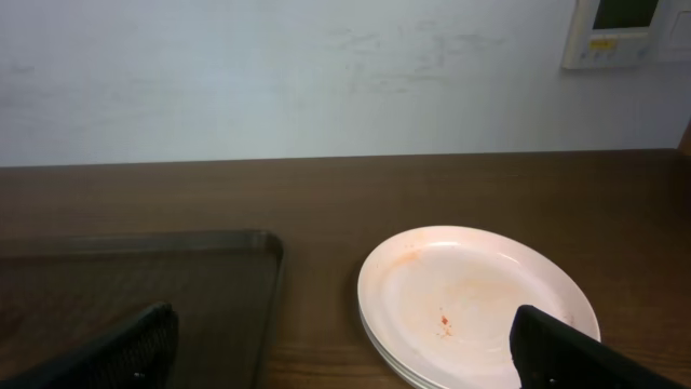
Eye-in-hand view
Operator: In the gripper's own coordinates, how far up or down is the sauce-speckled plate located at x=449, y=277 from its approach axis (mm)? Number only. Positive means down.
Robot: 142
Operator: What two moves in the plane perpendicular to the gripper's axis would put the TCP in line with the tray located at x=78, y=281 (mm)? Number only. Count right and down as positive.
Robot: [-282, 167]
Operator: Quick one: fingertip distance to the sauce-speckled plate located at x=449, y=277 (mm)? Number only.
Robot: 267
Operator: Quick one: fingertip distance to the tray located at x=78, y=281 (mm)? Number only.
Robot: 397
